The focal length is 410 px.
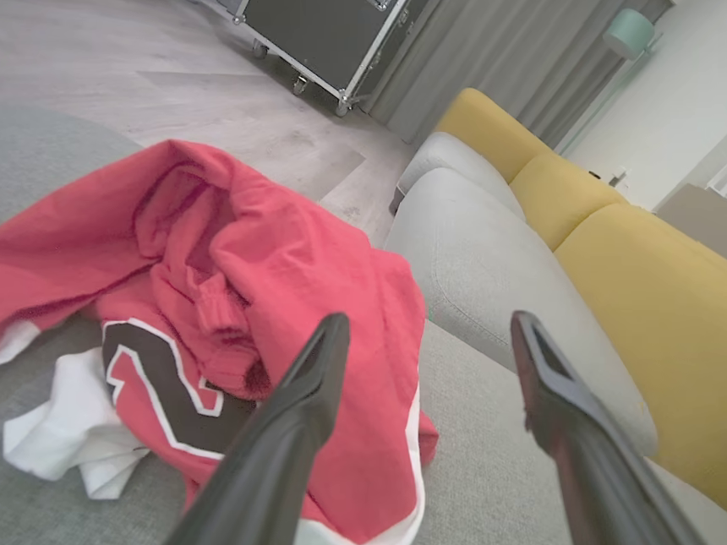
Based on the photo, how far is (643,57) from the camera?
8.997 ft

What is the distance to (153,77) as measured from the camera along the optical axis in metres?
1.538

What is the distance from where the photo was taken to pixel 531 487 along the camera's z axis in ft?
0.934

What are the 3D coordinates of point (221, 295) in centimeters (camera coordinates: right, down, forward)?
(-5.9, 1.0, 18.6)

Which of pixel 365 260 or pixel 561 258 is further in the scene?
pixel 561 258

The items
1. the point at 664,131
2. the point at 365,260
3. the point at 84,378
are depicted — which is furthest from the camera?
the point at 664,131

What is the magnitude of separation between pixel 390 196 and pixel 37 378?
6.321ft

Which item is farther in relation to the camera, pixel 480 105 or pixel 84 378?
pixel 480 105

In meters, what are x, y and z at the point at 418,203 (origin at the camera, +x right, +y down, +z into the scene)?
(0.157, -0.197, 1.177)

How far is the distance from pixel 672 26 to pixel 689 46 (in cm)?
55.4

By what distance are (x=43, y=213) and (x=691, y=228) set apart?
1.857m

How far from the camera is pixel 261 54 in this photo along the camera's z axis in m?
2.694

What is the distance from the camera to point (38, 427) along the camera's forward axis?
153 mm

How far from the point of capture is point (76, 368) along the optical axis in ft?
0.584

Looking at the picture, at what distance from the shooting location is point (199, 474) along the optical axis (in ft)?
0.540

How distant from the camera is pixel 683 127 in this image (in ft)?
5.956

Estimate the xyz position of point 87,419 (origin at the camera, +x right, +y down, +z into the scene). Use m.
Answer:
(-0.099, 0.053, 0.160)

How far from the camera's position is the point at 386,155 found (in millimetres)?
2683

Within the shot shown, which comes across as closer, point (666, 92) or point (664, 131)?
point (664, 131)

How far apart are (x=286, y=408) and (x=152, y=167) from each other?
16.9 centimetres

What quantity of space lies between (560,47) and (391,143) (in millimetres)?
1558

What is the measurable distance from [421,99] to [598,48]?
1.436m

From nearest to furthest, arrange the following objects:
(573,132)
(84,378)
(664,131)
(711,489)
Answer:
(84,378), (711,489), (664,131), (573,132)
